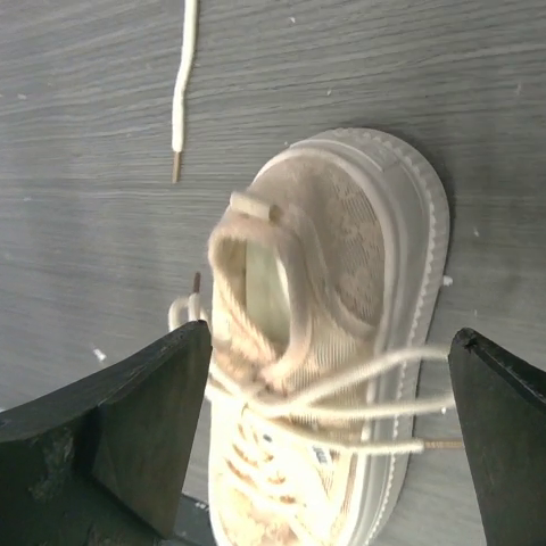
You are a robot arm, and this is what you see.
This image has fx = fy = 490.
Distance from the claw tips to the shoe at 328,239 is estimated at 3 cm.
